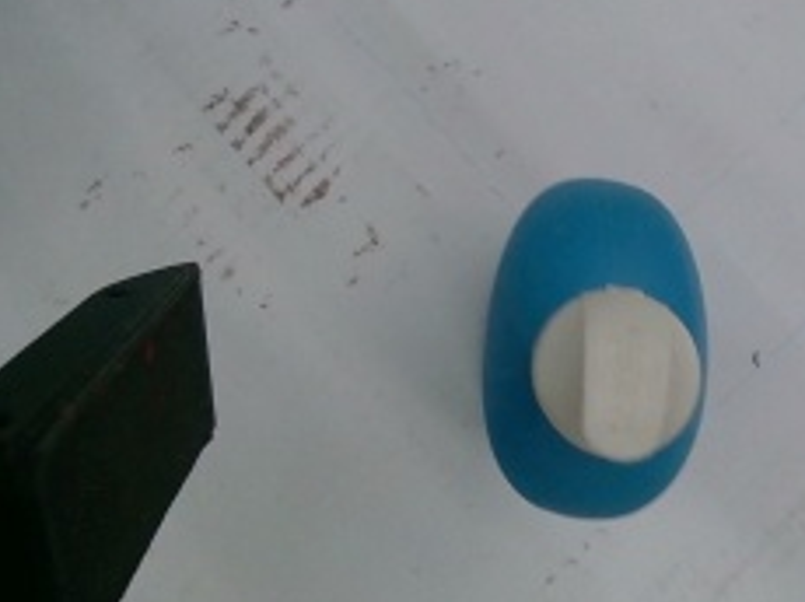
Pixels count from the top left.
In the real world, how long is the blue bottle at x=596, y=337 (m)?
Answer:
Approximately 0.08 m.
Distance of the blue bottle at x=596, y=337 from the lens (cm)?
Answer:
The depth is 15 cm.
